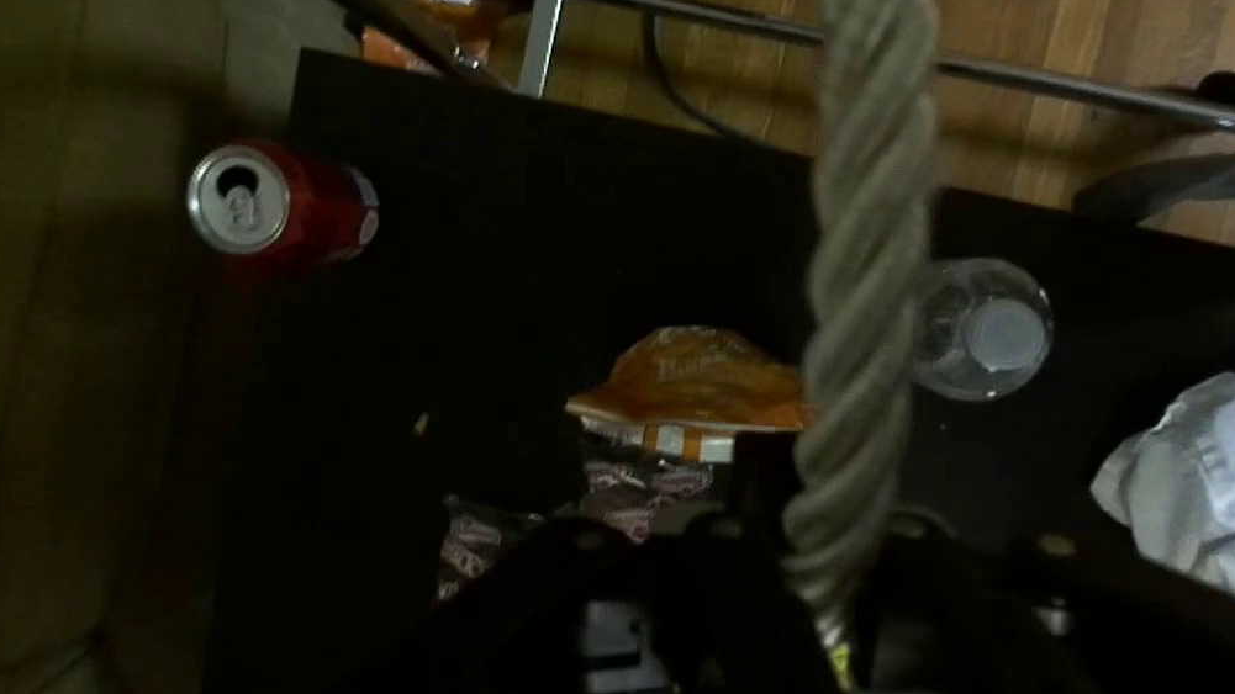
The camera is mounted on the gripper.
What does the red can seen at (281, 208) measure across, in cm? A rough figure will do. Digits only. 6
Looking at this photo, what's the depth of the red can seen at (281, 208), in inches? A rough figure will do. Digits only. 18
